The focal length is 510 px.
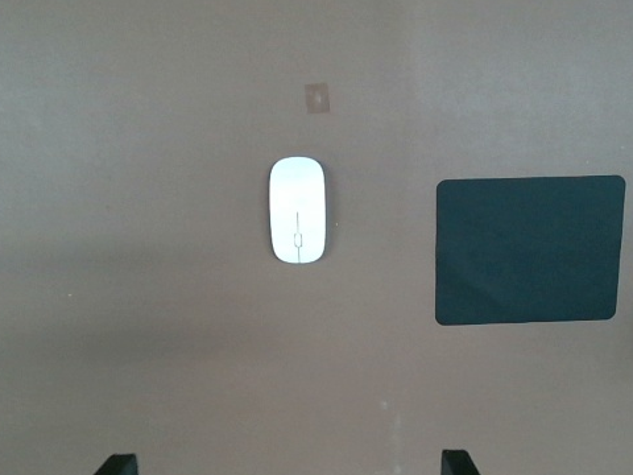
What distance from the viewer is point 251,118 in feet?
1.781

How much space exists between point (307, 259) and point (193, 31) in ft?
0.857

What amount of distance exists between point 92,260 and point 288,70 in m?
0.294

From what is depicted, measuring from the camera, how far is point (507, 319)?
22.54 inches

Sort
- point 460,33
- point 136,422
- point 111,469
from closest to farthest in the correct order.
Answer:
point 111,469 → point 460,33 → point 136,422

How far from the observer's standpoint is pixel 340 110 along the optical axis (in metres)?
0.542

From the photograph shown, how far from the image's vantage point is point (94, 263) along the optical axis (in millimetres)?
564

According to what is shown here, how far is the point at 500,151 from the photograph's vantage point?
21.53 inches

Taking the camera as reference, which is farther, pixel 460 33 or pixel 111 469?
pixel 460 33

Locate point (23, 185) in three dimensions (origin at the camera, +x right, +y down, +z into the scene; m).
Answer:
(-0.314, -0.055, 0.552)

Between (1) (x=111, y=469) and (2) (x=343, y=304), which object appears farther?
(2) (x=343, y=304)

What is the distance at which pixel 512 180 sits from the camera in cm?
55.1

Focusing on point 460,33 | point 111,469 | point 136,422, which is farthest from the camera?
point 136,422

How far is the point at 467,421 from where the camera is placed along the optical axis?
1.938ft

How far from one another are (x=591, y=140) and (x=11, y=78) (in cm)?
61.1

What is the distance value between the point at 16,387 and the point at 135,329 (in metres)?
0.159

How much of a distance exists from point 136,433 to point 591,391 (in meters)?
0.541

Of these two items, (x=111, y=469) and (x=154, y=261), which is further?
(x=154, y=261)

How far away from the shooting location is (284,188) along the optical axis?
1.780ft

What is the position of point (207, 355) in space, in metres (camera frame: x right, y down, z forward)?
(-0.124, 0.135, 0.579)

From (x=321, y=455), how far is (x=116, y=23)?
1.721 ft

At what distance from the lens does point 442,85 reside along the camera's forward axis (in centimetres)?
53.8

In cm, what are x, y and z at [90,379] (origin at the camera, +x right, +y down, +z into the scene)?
(-26.1, 16.4, 58.3)
